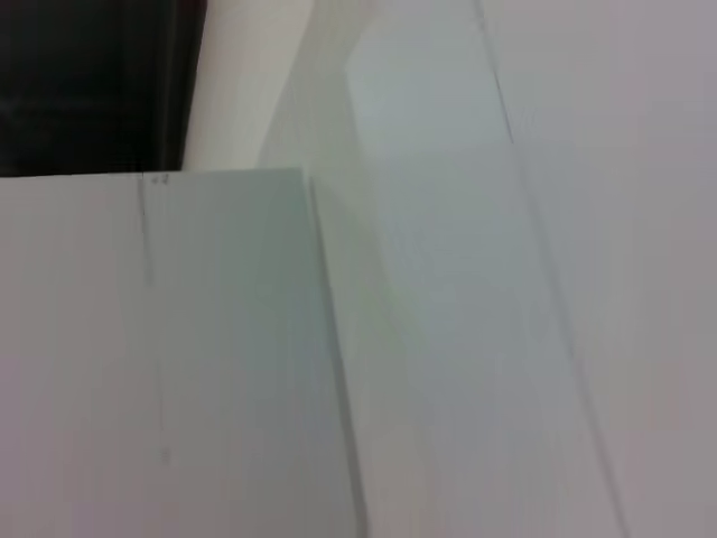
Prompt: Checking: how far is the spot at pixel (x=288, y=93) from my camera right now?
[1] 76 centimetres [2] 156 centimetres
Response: 2

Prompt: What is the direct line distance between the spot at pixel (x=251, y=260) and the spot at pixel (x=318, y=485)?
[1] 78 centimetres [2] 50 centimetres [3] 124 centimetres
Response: 2

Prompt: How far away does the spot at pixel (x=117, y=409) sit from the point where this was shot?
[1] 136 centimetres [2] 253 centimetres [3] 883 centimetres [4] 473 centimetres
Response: 1

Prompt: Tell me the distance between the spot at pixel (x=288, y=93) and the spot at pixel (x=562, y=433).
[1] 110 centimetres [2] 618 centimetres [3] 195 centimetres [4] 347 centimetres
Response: 1

